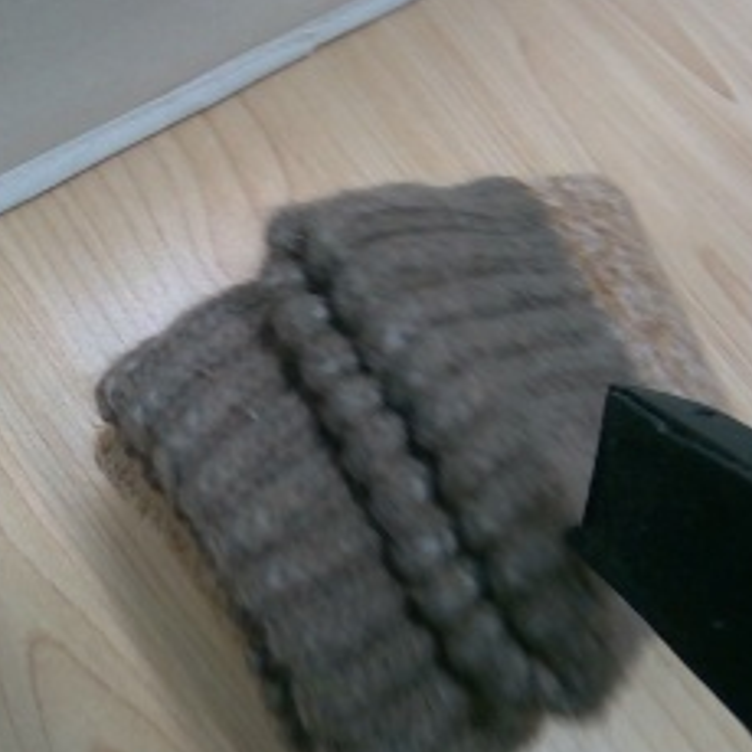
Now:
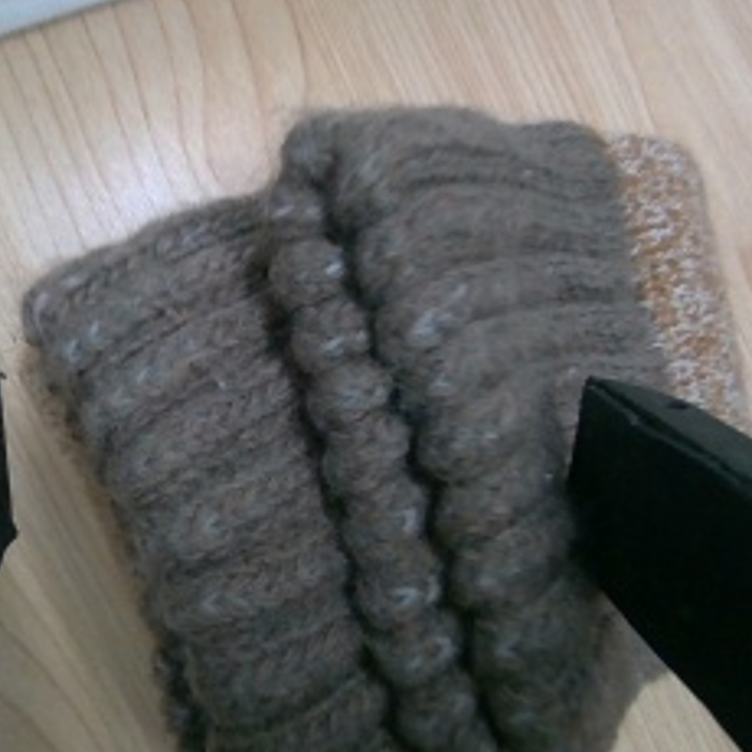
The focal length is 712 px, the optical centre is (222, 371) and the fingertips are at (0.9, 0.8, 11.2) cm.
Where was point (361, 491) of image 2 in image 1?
[375, 472]
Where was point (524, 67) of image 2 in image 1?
[470, 136]
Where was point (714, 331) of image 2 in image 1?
[665, 319]
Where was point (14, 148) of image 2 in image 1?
[58, 282]
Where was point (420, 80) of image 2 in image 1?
[383, 163]
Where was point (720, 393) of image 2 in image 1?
[685, 370]
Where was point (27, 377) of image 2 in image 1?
[104, 457]
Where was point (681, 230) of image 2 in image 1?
[612, 242]
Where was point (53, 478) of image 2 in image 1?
[136, 551]
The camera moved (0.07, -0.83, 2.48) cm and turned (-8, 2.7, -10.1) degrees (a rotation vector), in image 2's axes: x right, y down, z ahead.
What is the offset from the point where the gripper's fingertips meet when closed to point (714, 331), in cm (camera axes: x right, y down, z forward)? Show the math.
Same point in image 1: (665, 319)
Lens distortion: small
Without the rotation = (665, 319) rotated by (8, -2.7, 10.1) degrees = (636, 296)
Parallax in x = 636 - 714 = -78 px
Pixels from centre = 636 - 222 = 414 px
Depth = (focal length * move right - pixels from centre * move ahead) / parallax = (712 * 0.07 - 414 * 2.48) / (-78) = (49.84 - 1026.72) / (-78) = -976.88 / (-78) = 12.5 cm
Right of the camera = (x - centre x) * depth / focal length = (714 - 222) * 12.5 / 712 = 8.6 cm
Down from the camera = (y - centre y) * depth / focal length = (331 - 371) * 12.5 / 712 = -0.7 cm
Offset = (right, down, depth) - fingertips = (8.6, -0.7, 12.5) - (0.9, 0.8, 11.2) = (7.7, -1.5, 1.3) cm
Between the fingers? no
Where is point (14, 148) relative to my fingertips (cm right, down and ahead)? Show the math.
Same point in image 1: (58, 282)
Lens distortion: small
Without the rotation = (58, 282) rotated by (8, -2.7, 10.1) degrees = (45, 145)
Parallax in x = 45 - 14 = 31 px
Pixels from centre = 45 - 222 = -177 px
Depth = (focal length * move right - pixels from centre * move ahead) / parallax = (712 * 0.07 - (-177) * 2.48) / 31 = (49.84 - (-438.96)) / 31 = 488.8 / 31 = 15.8 cm
Right of the camera = (x - centre x) * depth / focal length = (14 - 222) * 15.8 / 712 = -4.6 cm
Down from the camera = (y - centre y) * depth / focal length = (148 - 371) * 15.8 / 712 = -4.9 cm
Offset = (right, down, depth) - fingertips = (-4.6, -4.9, 15.8) - (0.9, 0.8, 11.2) = (-5.5, -5.7, 4.6) cm
Between the fingers? no
